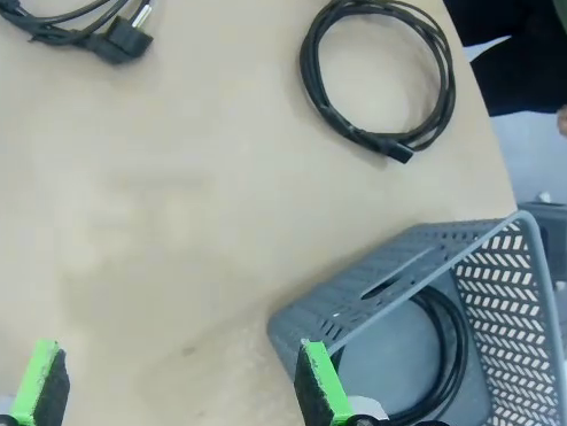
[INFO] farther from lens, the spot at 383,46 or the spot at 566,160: the spot at 566,160
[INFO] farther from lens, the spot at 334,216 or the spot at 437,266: the spot at 334,216
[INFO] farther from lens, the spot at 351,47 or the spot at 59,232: the spot at 351,47
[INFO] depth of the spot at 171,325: 12.8 in
